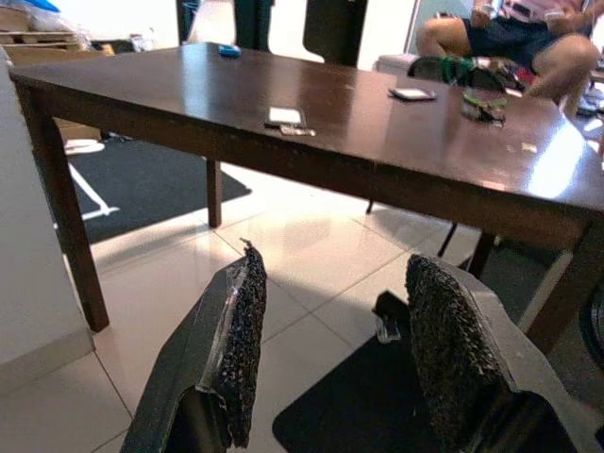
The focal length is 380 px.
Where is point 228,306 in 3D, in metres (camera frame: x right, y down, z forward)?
(-0.016, 0.017, 0.082)

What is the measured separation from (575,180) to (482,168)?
12.2 centimetres

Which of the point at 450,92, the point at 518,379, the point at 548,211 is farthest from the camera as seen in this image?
the point at 450,92

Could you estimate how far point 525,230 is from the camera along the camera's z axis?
19.25 inches

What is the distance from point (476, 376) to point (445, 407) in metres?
0.012

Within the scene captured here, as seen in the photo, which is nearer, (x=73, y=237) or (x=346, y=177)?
(x=346, y=177)

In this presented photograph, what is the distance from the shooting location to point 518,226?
1.600 feet

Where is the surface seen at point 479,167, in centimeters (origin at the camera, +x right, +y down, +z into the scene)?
(24.4, -8.0, 53.1)

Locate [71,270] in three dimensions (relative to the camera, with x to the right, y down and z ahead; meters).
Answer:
(-0.586, 0.114, 0.971)

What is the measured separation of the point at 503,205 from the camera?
0.479 m

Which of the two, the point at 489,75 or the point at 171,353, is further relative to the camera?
the point at 489,75

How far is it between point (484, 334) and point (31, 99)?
2.974ft

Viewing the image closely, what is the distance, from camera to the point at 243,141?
0.582m

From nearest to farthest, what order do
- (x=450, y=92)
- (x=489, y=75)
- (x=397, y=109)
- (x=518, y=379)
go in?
(x=518, y=379), (x=397, y=109), (x=450, y=92), (x=489, y=75)

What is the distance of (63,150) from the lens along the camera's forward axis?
841mm

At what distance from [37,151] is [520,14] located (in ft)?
5.548

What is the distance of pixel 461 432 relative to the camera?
0.073 metres

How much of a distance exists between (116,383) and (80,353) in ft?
0.507

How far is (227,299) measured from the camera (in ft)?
0.275

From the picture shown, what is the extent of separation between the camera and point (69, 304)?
929mm

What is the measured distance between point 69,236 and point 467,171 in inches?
34.86

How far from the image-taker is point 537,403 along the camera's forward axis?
6.4cm

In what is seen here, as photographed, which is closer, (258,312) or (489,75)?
(258,312)
